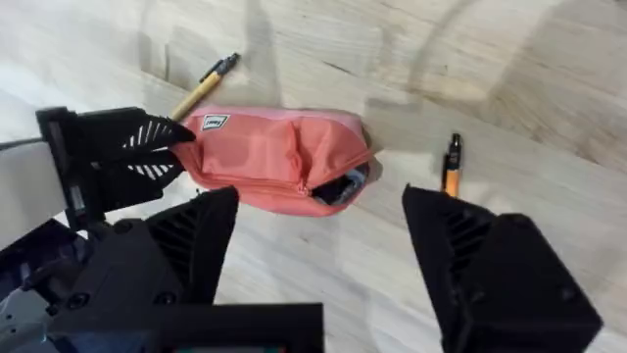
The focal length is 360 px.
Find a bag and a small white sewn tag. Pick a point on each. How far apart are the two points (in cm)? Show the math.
Bag: pixel (290, 155), depth ≈ 32.3 cm
Small white sewn tag: pixel (214, 122), depth ≈ 37.4 cm
Offset across the image ≈ 9.1 cm
Depth offset = 37.4 - 32.3 = 5.1 cm
Straight-line distance = √(offset across the image² + depth offset²) = √(9.1² + 5.1²) = 10.4 cm
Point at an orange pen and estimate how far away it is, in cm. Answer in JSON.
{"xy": [452, 170], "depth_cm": 33.0}
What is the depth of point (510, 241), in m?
0.124
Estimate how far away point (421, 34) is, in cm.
30.9
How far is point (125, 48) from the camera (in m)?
0.455
